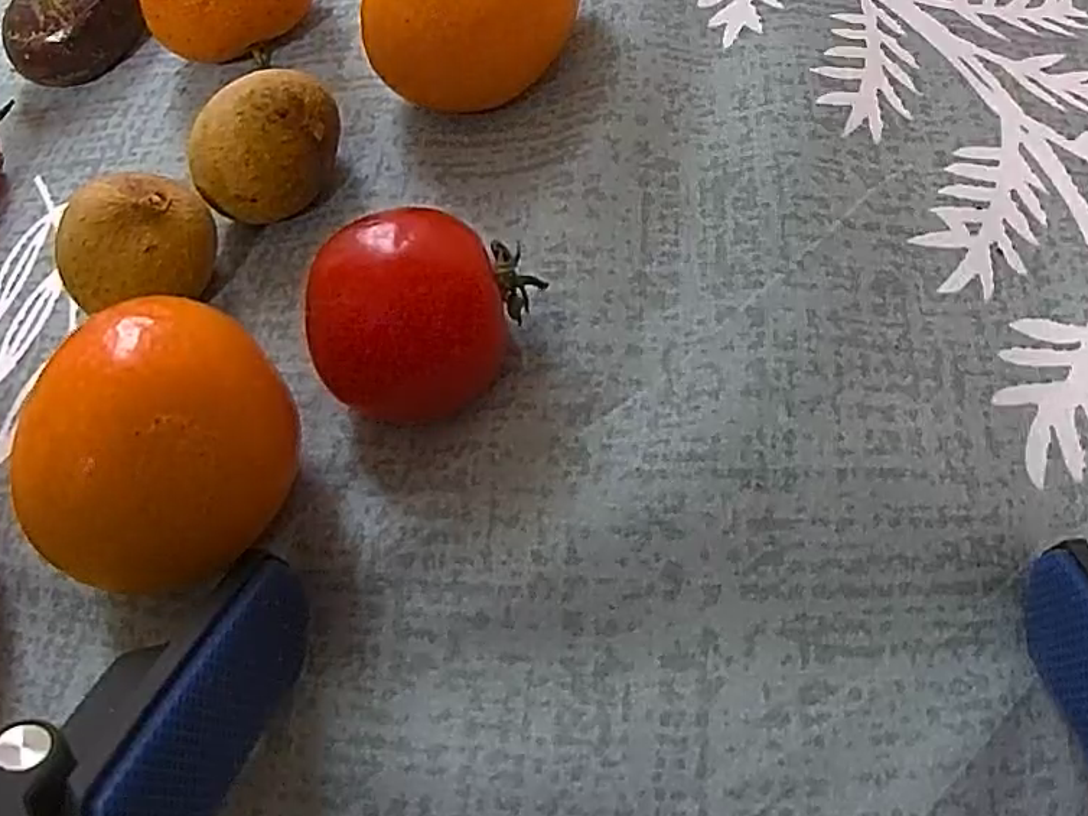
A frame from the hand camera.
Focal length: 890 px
Which way, rightward or leftward in the camera's view, must the dark brown fruit at (74, 18) be slid to knock into the tomato at (410, 305)?
A: leftward
B: rightward

B

If the wrist rolled 180 degrees so the camera is upside down, would the tomato at (410, 305) show up to the right or left of the dark brown fruit at (74, 18)?
A: left
B: right

A

